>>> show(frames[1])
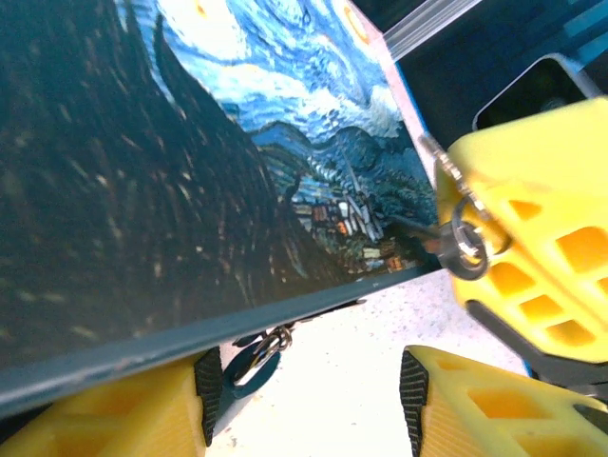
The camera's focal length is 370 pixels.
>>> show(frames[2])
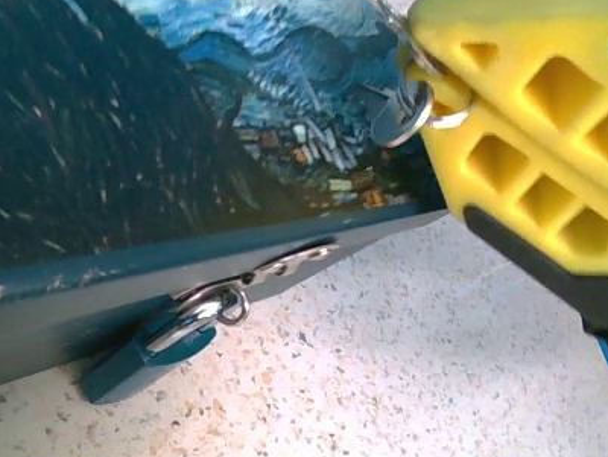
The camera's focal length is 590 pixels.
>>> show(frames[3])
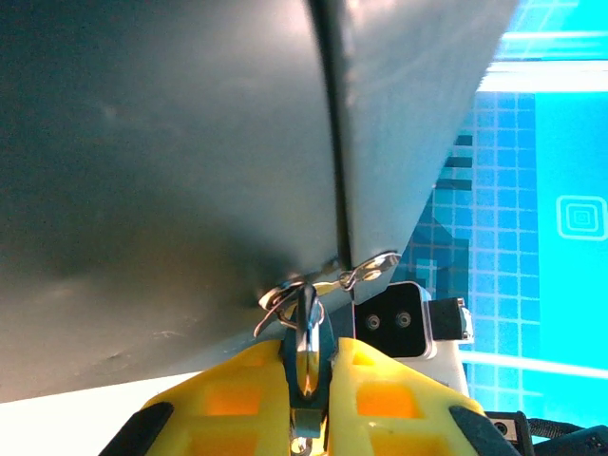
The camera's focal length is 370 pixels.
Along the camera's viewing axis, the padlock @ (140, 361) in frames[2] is 12 centimeters out.
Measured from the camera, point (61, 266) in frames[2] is 6 centimeters away.
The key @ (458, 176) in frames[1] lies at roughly 8 centimeters from the camera.
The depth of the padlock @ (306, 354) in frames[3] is 7 centimeters.
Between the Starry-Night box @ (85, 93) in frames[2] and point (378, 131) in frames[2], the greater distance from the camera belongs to point (378, 131) in frames[2].
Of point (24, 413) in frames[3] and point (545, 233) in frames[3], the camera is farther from point (545, 233) in frames[3].
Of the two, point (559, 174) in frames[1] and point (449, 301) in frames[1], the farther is point (449, 301) in frames[1].
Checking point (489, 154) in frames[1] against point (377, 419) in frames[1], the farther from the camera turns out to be point (377, 419) in frames[1].
